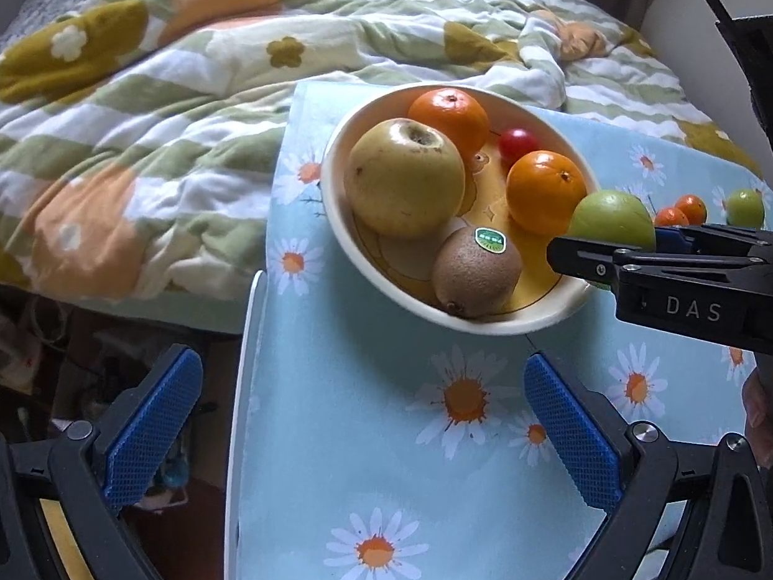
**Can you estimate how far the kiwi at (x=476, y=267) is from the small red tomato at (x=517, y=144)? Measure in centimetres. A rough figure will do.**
13cm

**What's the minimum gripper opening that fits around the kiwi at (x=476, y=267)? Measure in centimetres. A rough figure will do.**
4cm

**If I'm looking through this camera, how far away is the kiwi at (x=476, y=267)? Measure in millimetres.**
188mm

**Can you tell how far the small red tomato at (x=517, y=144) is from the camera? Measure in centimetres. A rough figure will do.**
27cm

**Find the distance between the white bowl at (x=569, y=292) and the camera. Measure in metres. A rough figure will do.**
0.21m

